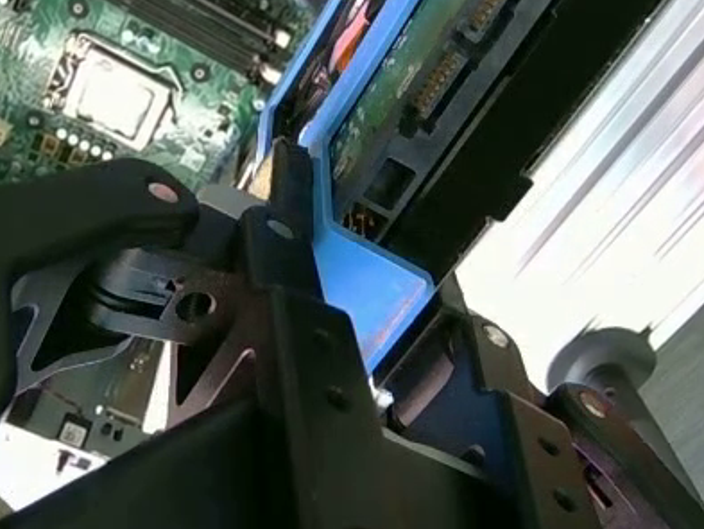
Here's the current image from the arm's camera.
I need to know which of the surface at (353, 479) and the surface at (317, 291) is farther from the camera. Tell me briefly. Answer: The surface at (317, 291) sits farther back.
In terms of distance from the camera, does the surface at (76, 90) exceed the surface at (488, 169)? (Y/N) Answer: Y.
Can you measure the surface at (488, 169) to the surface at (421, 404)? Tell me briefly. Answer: About 0.046 metres, straight-line.
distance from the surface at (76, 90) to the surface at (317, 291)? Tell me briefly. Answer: 0.347 metres or so.
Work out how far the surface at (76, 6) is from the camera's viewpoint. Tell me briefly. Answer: Its depth is about 0.380 metres.
